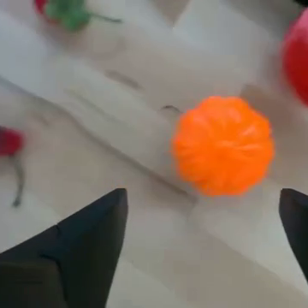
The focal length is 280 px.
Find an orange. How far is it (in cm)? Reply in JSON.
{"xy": [222, 146], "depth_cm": 13.5}
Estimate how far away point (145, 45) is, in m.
0.166
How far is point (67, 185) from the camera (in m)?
0.174
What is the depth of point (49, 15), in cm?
15.2
